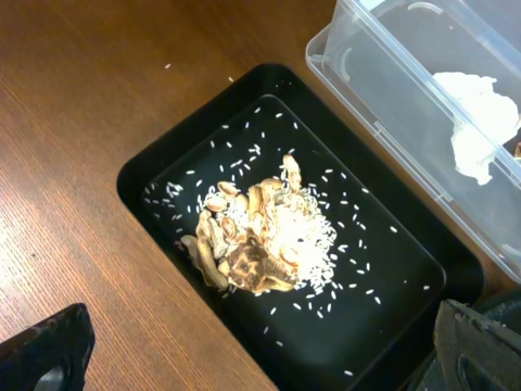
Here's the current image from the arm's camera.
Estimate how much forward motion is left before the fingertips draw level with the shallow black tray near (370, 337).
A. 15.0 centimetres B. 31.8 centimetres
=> A
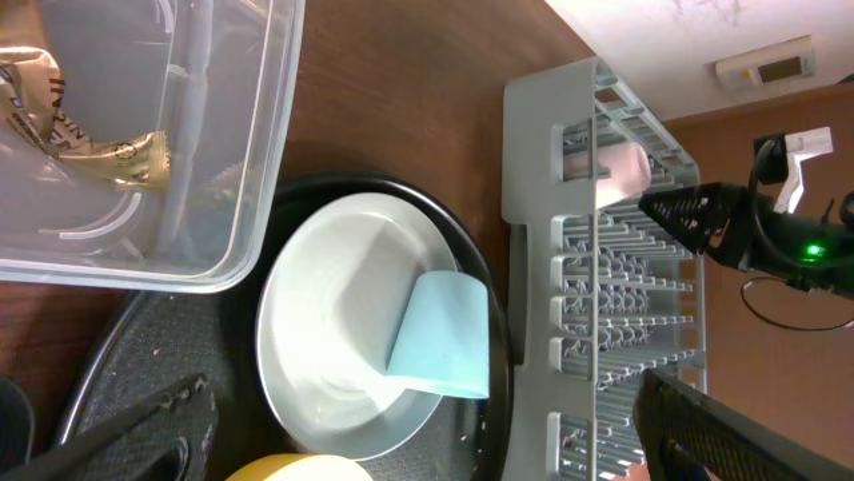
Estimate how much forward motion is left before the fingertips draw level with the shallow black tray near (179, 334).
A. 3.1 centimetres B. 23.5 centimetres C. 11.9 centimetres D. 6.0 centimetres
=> C
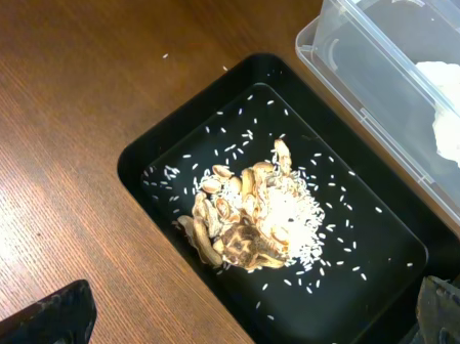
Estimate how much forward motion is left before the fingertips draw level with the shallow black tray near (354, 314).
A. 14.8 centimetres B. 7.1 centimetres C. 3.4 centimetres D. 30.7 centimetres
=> A
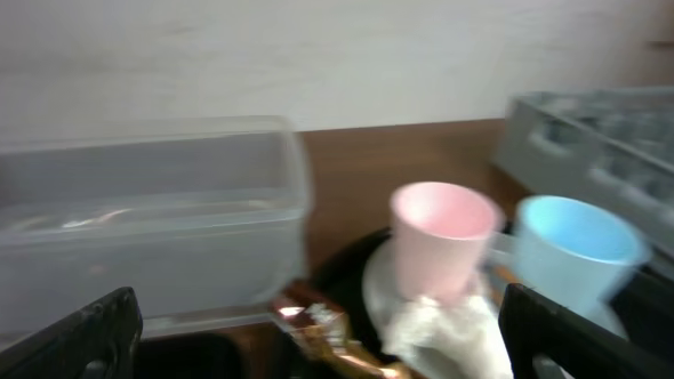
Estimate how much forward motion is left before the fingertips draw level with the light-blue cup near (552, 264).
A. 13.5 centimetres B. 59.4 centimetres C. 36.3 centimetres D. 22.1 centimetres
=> A
